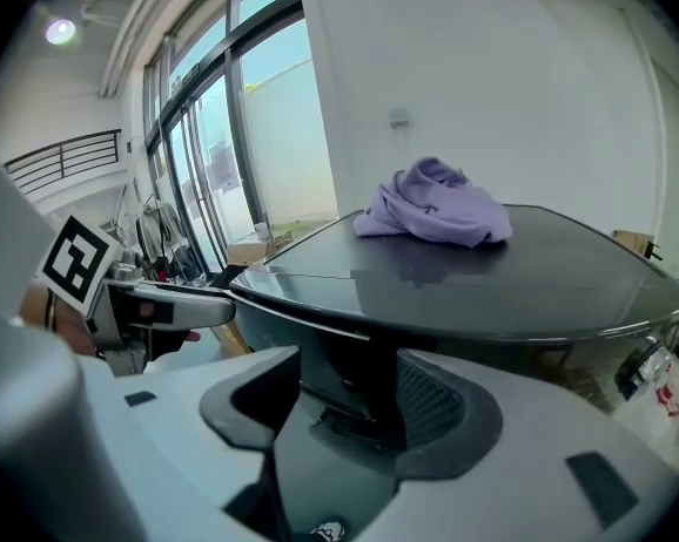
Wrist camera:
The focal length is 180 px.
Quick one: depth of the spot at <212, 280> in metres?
~2.397 m
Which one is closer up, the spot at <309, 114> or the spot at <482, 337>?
the spot at <482, 337>
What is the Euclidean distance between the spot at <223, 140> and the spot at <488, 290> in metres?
~2.150 m
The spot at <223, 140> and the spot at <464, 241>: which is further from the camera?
the spot at <223, 140>
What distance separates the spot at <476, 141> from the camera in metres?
~0.537 m
